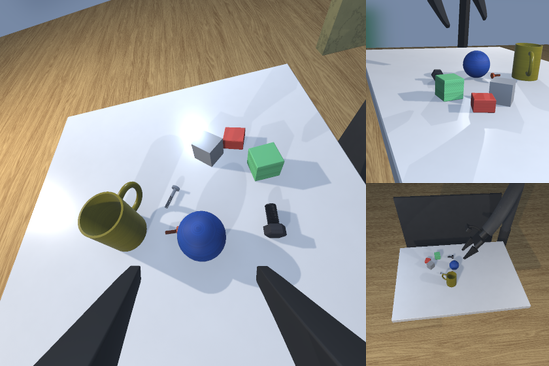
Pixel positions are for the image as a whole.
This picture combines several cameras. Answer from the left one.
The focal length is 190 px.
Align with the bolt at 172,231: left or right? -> The bolt at 172,231? left.
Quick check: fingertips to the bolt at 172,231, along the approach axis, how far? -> 14.3 cm ahead.
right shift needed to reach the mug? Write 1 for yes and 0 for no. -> 0
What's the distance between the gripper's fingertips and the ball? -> Distance is 7.8 cm.
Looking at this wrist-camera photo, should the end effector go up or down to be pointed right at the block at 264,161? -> In the picture, up.
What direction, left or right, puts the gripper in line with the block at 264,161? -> Right.
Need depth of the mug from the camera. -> The camera is 31.5 cm from the mug.
